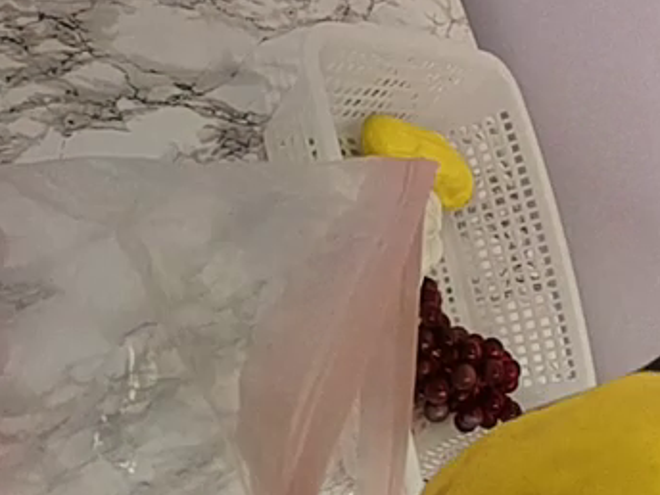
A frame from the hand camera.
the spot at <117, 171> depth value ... 39.7 centimeters
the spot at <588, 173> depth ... 71.8 centimeters
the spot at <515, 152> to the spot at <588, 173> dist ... 19.9 centimeters
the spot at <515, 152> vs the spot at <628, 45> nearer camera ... the spot at <515, 152>
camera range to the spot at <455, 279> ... 60.1 centimeters
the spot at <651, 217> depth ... 67.0 centimeters
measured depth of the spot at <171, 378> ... 38.2 centimeters
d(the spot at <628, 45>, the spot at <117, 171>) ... 56.8 centimeters
